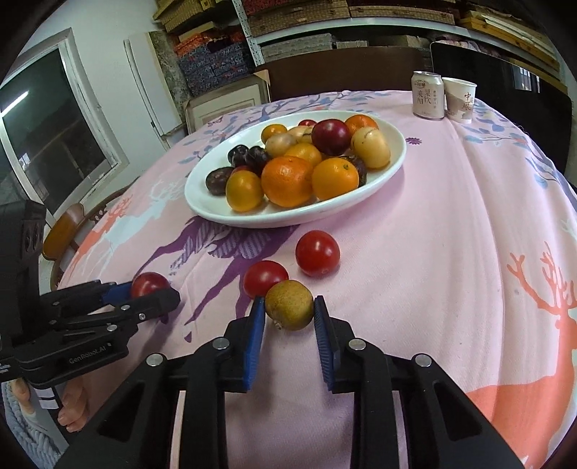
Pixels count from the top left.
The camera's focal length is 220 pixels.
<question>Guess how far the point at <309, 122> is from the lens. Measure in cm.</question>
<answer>The estimated depth of the point at <309, 122> from the camera is 28.1cm.</answer>
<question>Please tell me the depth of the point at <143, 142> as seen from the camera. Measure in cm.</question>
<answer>From the lens, the point at <143, 142> is about 105.8cm away.</answer>
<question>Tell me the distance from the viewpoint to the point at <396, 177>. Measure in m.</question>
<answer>In camera coordinates, the point at <396, 177> has a depth of 0.206m.</answer>
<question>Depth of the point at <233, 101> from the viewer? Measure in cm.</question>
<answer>The range from the camera to the point at <233, 101> is 107.8cm.</answer>
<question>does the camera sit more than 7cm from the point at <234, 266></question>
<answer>Yes.</answer>
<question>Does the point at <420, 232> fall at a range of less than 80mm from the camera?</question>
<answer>No.</answer>
